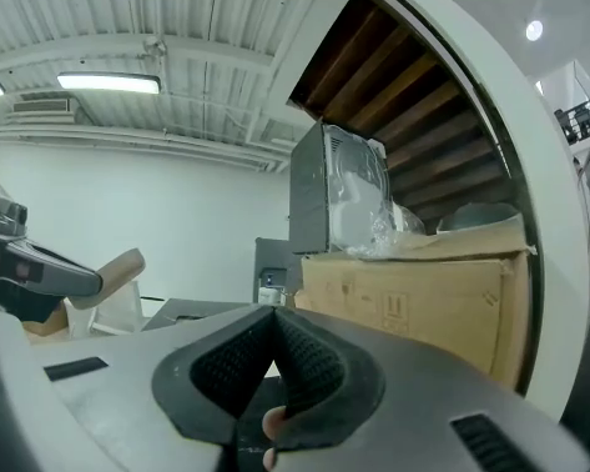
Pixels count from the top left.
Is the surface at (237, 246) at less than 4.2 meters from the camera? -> yes
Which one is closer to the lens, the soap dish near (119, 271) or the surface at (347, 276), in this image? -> the soap dish near (119, 271)
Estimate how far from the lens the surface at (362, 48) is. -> 1.01 meters
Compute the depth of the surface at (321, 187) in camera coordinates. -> 1.03 meters
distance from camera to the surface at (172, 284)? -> 2.15 meters
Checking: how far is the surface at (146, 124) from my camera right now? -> 1.95 meters
